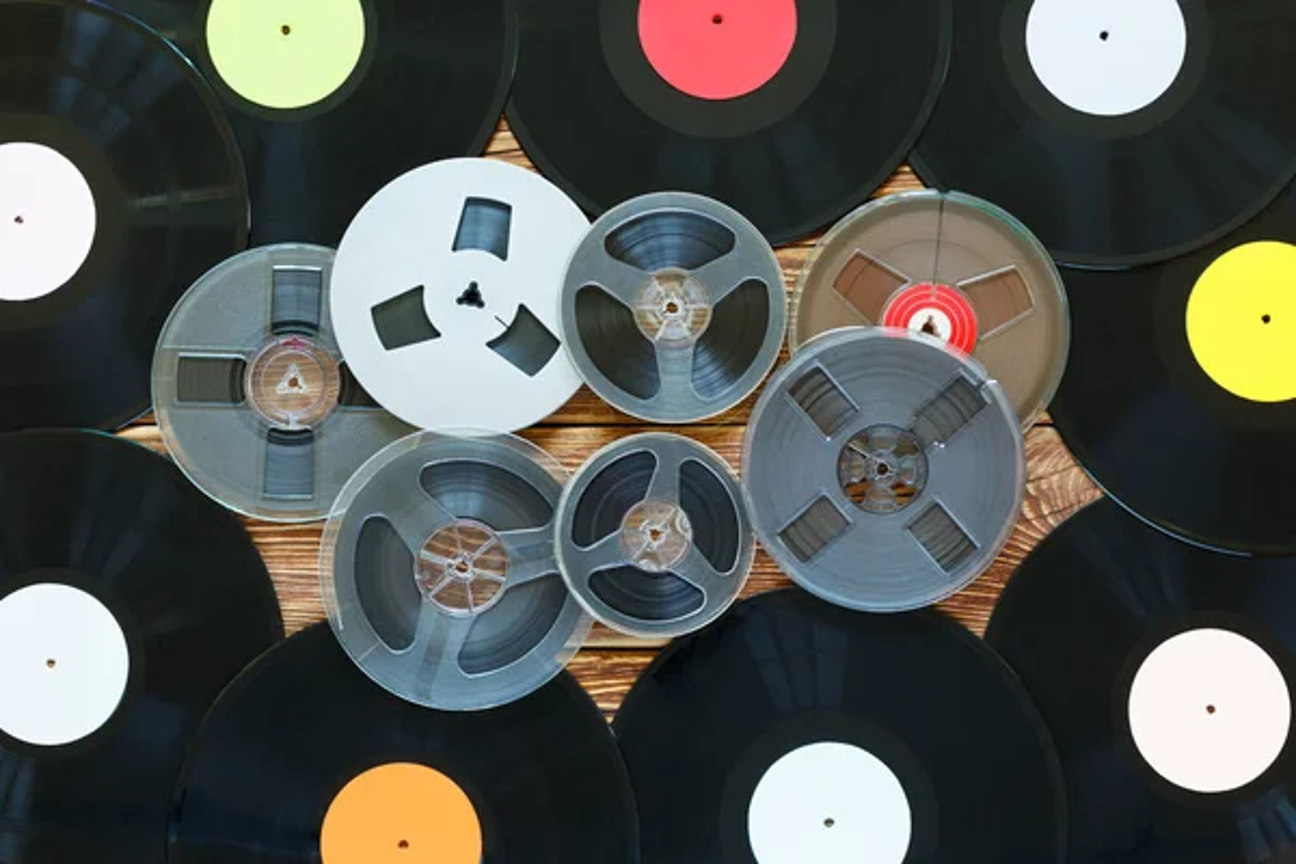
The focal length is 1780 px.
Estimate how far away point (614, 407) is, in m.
1.119
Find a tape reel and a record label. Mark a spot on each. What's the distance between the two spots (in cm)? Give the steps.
Tape reel: at (884, 469), depth ≈ 109.8 cm
Record label: at (1210, 711), depth ≈ 110.9 cm
Offset in the image plane ≈ 25.4 cm
Depth offset = 110.9 − 109.8 = 1.1 cm
Total distance = √(offset in the image plane² + depth offset²) = √(25.4² + 1.1²) = 25.4 cm
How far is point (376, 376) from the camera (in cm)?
110.6
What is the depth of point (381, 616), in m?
1.104
